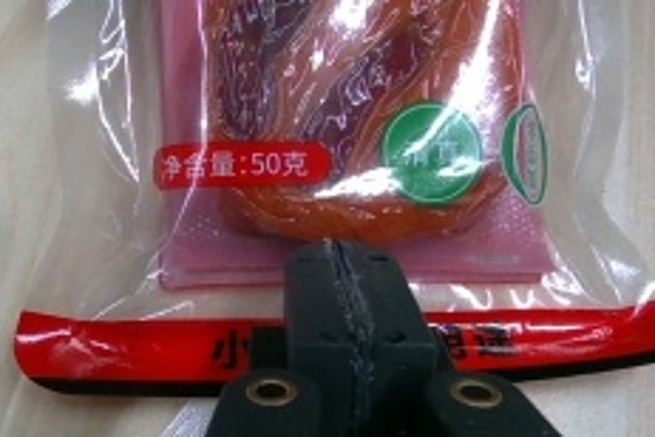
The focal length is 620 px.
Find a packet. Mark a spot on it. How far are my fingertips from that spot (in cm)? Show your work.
Where the fingertips would meet: at (336, 290), depth ≈ 11.2 cm
Packet: at (336, 78), depth ≈ 9.5 cm
Forward = object depth - fingertip depth = 9.5 - 11.2 = -1.7 cm
Right of the fingertips ≈ -0.2 cm
Down from the fingertips ≈ -3.4 cm
Distance = √(forward² + right² + down²) = √((-1.7)² + (-0.2)² + (-3.4)²) = 3.8 cm
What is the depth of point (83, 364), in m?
0.098
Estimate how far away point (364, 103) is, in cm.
9.4
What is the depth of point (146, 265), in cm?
9.8
